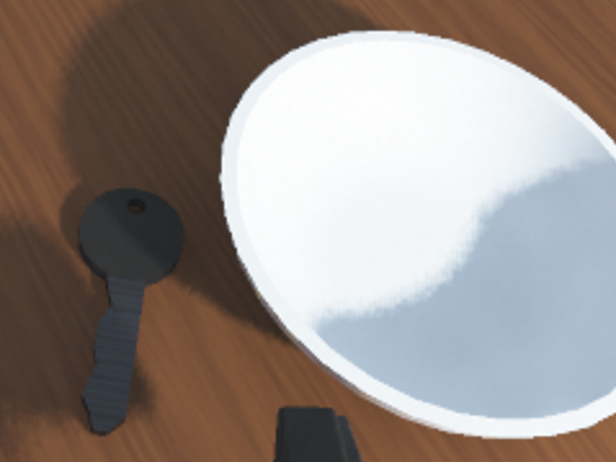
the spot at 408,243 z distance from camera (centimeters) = 20
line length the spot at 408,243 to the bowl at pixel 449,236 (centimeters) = 1
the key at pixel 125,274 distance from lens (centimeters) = 18
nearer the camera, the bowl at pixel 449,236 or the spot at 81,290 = spot at 81,290
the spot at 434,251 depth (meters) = 0.20
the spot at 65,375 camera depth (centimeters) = 17
